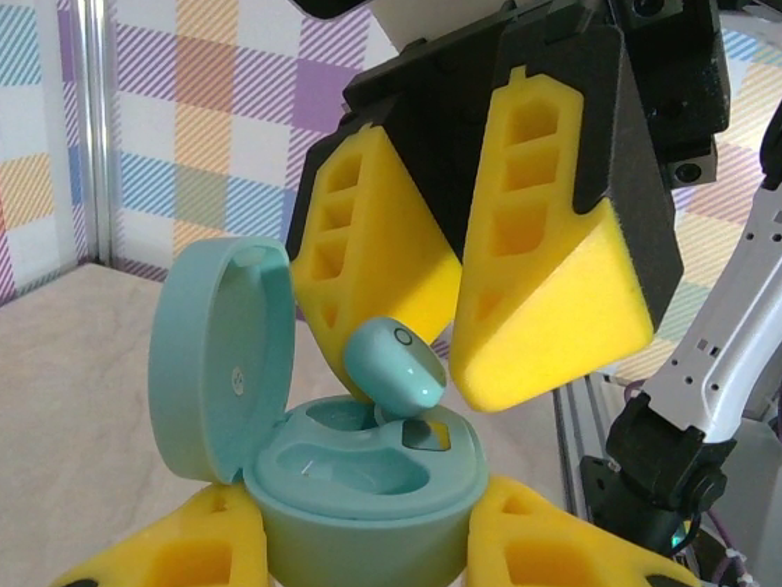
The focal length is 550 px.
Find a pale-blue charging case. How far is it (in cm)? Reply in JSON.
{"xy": [365, 503], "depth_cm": 7.3}
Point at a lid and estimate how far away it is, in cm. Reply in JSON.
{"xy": [222, 344], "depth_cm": 8.4}
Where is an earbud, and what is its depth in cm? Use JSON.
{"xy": [393, 365], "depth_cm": 10.1}
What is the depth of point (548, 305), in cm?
9.1
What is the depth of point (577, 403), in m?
0.72
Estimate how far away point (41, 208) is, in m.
0.76
